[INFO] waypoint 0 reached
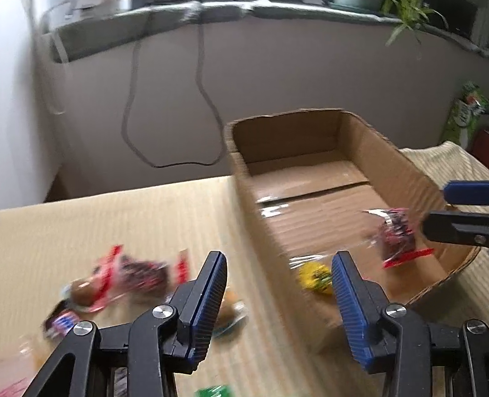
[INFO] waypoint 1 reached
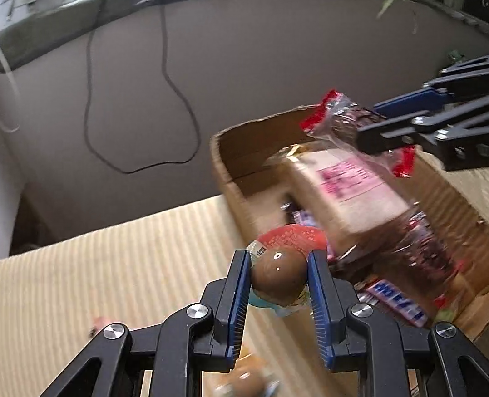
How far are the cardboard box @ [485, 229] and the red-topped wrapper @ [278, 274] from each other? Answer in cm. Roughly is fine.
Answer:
20cm
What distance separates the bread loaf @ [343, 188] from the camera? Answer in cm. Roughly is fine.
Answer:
22cm
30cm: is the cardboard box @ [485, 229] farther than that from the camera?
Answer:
Nope
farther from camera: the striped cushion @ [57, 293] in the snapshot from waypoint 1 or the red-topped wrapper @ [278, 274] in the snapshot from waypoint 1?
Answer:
The striped cushion
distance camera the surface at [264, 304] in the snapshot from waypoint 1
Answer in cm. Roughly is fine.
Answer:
12cm
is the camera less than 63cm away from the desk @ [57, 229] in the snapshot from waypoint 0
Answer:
Yep
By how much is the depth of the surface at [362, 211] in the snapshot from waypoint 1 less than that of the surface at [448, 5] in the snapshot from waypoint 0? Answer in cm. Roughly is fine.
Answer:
88cm
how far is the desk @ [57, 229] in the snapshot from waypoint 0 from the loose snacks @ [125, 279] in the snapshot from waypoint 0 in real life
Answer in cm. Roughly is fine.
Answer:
14cm
